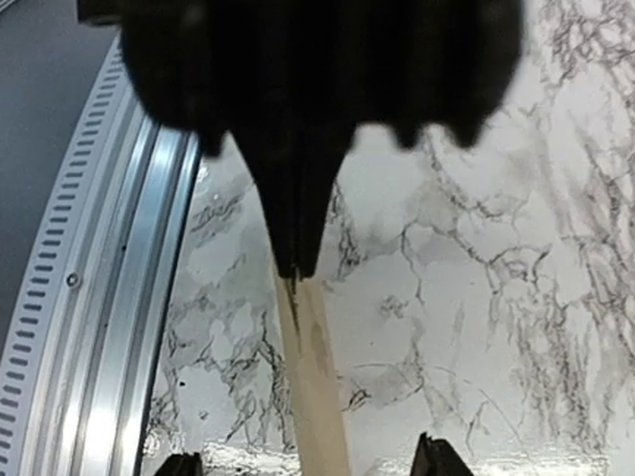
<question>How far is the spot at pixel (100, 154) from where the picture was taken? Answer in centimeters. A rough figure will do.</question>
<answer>39 centimeters.</answer>
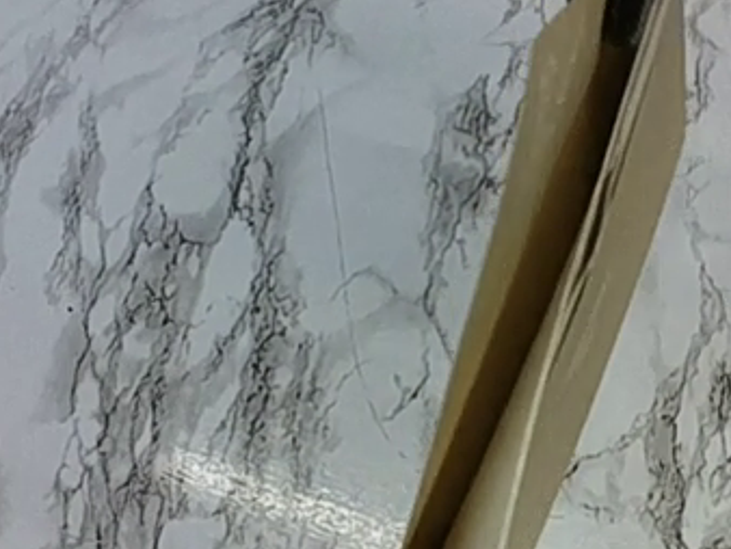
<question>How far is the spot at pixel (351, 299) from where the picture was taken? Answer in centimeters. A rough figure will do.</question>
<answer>32 centimeters.</answer>
